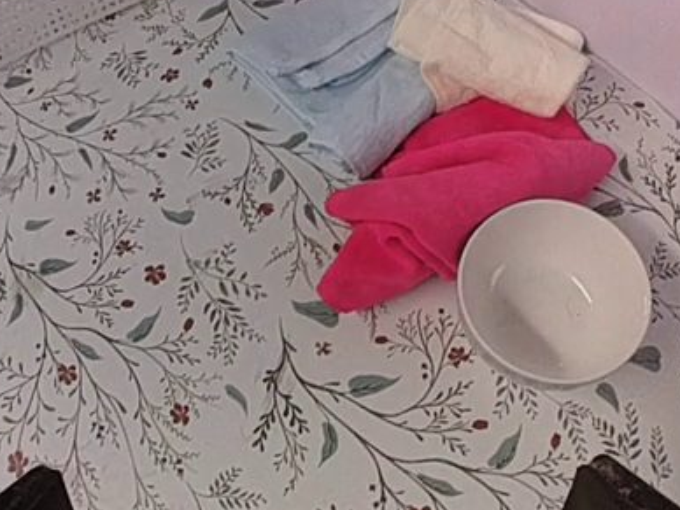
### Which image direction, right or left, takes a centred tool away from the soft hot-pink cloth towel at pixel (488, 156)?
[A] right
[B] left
B

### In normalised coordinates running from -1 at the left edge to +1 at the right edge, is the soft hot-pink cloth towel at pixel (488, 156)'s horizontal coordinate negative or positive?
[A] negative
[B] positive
B

